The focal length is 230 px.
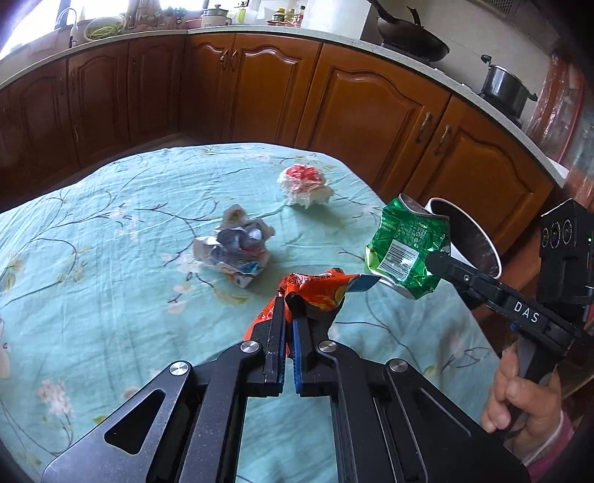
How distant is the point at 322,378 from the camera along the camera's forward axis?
6.6 cm

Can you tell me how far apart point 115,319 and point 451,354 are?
0.335 metres

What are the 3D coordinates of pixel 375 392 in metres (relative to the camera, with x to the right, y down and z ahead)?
(0.030, 0.049, 0.061)

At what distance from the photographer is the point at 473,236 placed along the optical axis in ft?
1.219

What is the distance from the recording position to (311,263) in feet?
0.765

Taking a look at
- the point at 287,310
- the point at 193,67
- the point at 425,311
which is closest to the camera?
the point at 287,310

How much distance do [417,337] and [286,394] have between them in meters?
0.142

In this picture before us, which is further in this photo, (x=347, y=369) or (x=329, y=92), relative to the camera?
(x=329, y=92)

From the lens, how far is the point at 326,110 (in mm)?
700

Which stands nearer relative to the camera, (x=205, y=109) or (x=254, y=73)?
(x=254, y=73)

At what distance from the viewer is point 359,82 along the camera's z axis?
0.570 metres

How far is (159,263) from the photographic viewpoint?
0.624ft

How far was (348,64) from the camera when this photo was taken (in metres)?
0.552

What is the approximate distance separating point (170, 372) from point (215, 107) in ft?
4.067

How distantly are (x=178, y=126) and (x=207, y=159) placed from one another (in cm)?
126.8

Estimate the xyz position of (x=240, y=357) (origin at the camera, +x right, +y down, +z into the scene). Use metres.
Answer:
(-0.016, 0.039, 0.072)

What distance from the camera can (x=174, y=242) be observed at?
210 mm

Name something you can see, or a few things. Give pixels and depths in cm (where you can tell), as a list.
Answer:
- red-and-white wad (304, 184): 25.9 cm
- crumpled blue-white wrapper (238, 247): 18.2 cm
- wok (412, 41)
- crumpled orange snack wrapper (319, 288): 10.6 cm
- pot (507, 87)
- teal flowered cloth (111, 260): 17.7 cm
